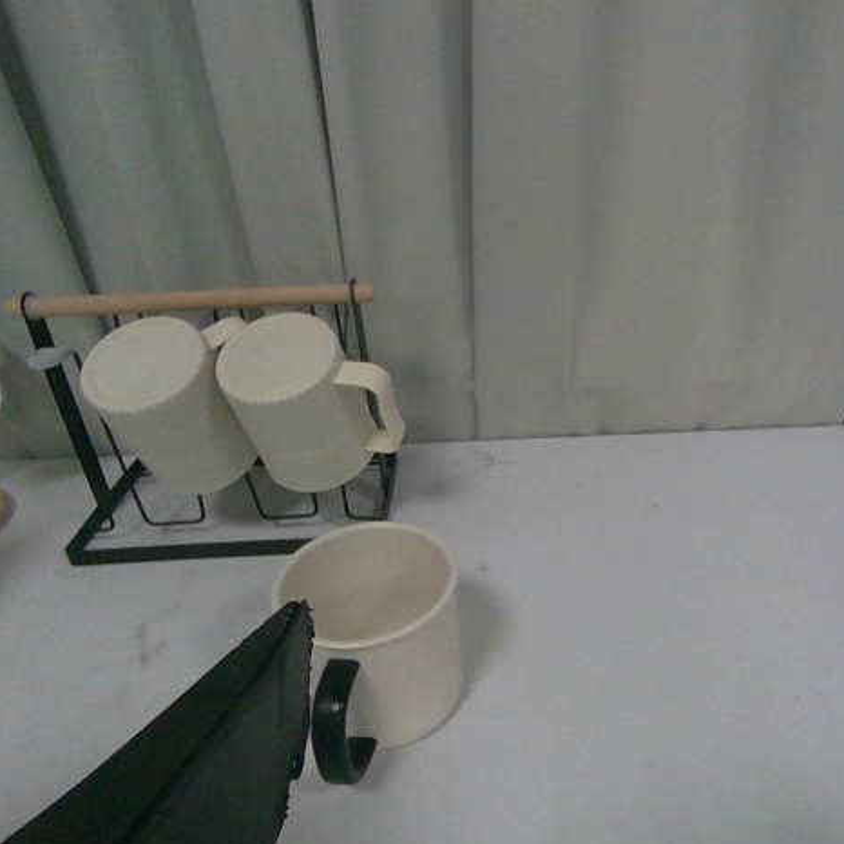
Q: How far do I need to slide sideways to line up with the cup at pixel (375,580)? Round it.
A: Left by 9 cm
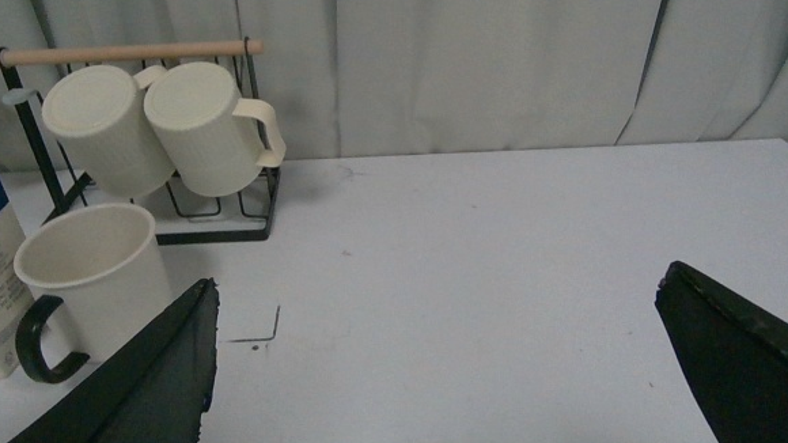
Q: How far do I need to slide sideways to line up with the cup at pixel (71,249)? Round it.
A: Left by 24 cm
